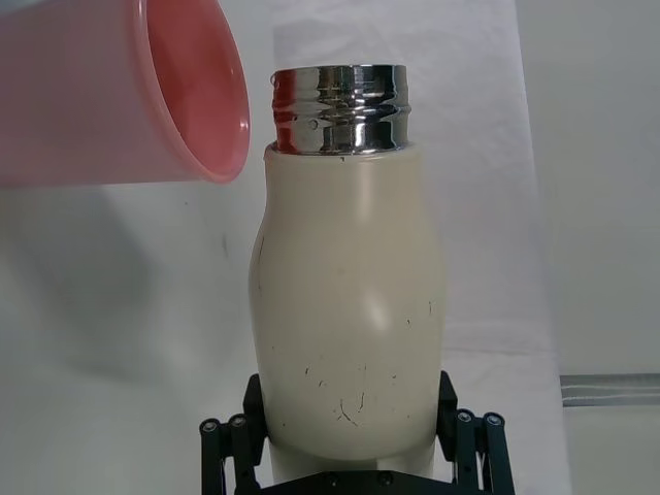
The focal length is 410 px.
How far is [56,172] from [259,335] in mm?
84

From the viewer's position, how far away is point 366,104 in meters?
0.109

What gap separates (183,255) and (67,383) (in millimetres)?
107

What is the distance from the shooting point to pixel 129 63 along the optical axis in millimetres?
98

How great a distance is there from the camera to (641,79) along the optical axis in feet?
2.274

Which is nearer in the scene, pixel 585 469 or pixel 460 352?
pixel 460 352

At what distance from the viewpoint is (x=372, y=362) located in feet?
0.399

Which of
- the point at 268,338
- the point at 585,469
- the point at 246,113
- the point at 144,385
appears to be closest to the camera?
the point at 268,338

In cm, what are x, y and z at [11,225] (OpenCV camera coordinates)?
(-11.7, -1.0, 14.6)

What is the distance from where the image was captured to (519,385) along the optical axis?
480mm

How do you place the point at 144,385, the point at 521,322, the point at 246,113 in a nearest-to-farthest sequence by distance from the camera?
the point at 246,113 → the point at 144,385 → the point at 521,322

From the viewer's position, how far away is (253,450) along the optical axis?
14.3 centimetres

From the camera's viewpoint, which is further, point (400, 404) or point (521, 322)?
point (521, 322)

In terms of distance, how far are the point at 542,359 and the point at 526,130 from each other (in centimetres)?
27.9

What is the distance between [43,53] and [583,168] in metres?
0.795

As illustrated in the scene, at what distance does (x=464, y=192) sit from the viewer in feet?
1.645

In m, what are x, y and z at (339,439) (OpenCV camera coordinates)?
(0.002, 0.062, 0.134)

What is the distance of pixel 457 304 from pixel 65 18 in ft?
1.531

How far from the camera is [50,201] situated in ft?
0.537

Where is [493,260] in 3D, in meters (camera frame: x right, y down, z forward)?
(0.194, 0.008, 0.491)

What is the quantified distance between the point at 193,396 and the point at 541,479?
1.430 ft

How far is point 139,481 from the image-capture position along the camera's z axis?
0.647 ft
